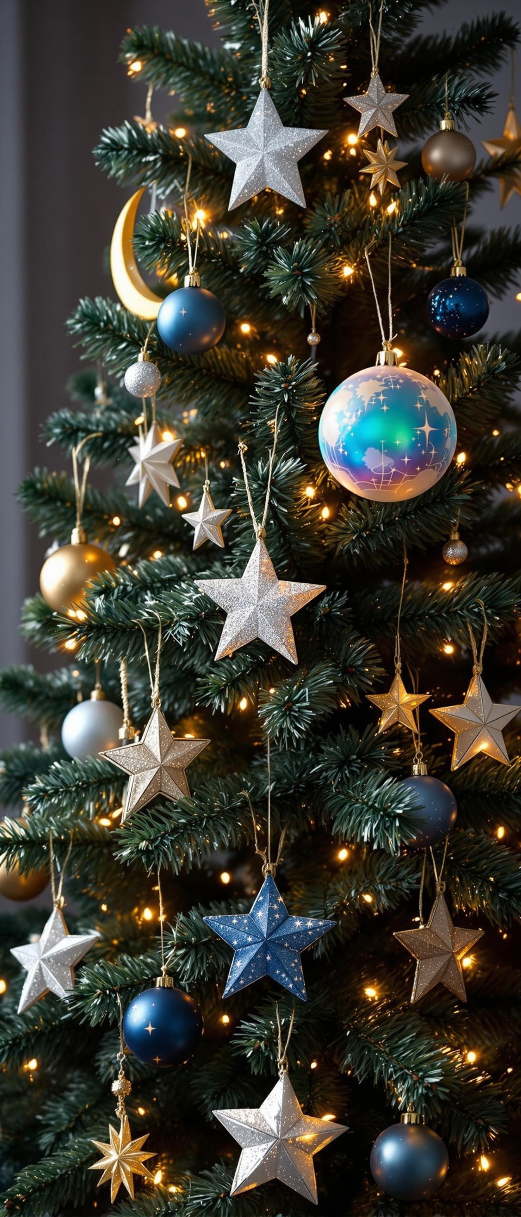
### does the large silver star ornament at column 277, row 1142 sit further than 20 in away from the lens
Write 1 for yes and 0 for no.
1

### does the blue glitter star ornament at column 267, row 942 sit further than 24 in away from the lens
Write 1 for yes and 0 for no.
1

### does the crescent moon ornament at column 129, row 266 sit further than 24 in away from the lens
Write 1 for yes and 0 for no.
1

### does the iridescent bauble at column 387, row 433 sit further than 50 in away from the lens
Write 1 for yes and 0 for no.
0

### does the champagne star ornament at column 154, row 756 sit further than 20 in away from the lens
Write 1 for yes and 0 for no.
1

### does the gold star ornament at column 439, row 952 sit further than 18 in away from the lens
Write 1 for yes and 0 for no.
1

